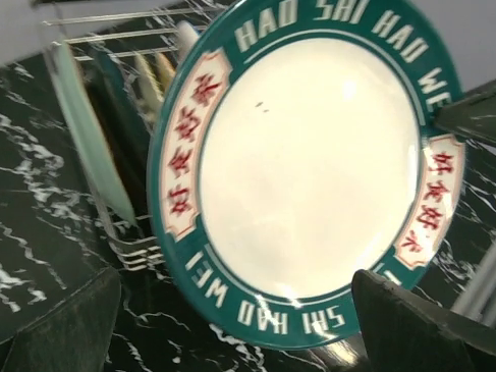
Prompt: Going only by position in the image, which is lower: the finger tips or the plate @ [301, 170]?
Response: The finger tips

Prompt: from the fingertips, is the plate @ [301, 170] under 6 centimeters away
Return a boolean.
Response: False

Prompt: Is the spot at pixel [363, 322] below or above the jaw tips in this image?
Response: Below

